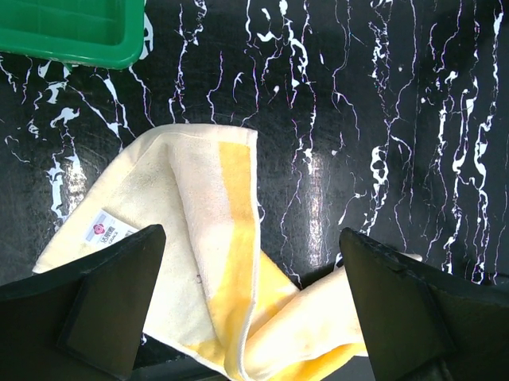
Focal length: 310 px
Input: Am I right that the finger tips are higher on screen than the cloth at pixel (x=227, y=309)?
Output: yes
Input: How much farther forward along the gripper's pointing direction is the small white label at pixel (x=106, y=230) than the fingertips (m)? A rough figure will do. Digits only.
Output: 0.06
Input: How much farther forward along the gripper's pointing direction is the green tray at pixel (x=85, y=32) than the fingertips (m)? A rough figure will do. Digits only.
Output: 0.16
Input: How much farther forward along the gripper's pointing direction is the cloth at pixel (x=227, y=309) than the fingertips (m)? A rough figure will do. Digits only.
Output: 0.02
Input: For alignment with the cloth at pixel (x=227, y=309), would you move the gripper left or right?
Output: left
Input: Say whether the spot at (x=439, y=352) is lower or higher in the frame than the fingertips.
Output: lower
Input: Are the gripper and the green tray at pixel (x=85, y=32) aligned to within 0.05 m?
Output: no
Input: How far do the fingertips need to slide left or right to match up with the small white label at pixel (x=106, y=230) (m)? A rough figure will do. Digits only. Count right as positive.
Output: -0.12
